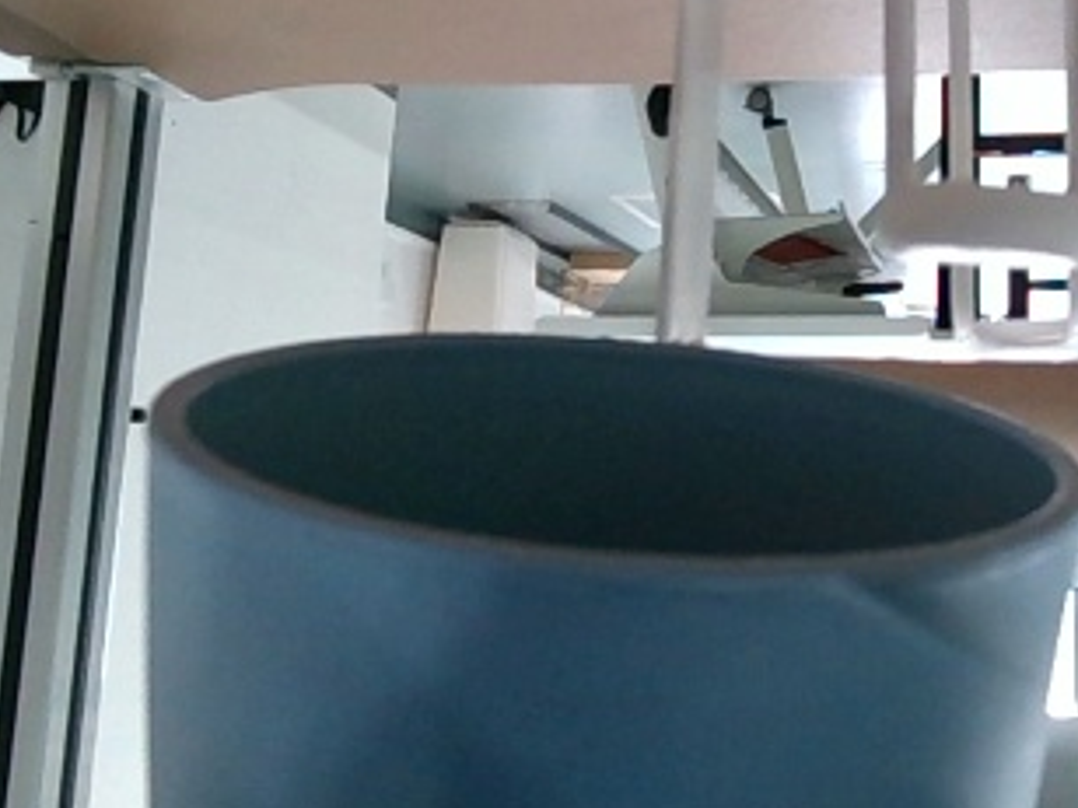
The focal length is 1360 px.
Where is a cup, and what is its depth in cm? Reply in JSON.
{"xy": [600, 680], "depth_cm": 9.0}
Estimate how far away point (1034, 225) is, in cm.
19.2
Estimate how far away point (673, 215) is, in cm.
17.9
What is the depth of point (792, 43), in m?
0.527
